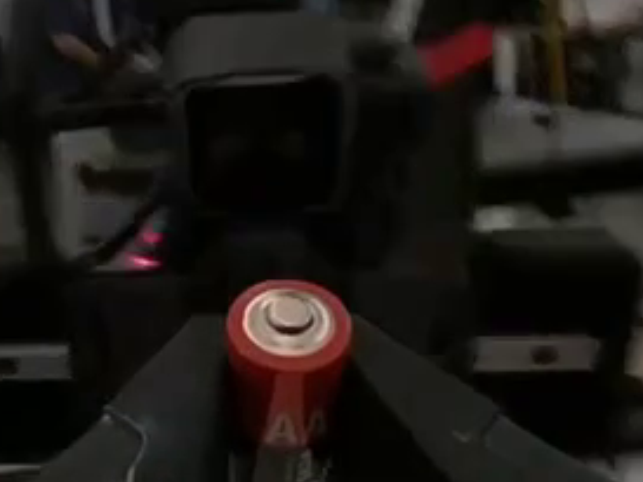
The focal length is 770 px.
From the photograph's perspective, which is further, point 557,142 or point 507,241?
point 557,142

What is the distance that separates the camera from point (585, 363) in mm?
214

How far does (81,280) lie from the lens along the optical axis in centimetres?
18.7

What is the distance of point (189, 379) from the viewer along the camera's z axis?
8.2 cm

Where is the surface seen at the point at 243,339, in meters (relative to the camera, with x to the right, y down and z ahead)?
(-0.009, 0.011, 0.088)

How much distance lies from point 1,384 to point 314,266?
9.3cm

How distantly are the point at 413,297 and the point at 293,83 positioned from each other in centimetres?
5.9

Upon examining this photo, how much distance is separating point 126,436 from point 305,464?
0.030 m

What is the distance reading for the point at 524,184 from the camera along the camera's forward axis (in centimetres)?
93.8

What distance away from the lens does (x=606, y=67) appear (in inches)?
186.92

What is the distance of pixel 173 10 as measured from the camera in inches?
9.61

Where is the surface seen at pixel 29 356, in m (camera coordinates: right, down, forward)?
(-0.079, 0.032, 0.199)

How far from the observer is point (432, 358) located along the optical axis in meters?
0.195

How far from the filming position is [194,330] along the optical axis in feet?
0.323

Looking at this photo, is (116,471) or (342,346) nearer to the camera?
(116,471)

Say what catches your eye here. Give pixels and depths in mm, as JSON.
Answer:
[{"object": "AA battery", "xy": [279, 419], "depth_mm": 88}]

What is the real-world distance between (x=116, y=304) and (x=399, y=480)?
11.9cm
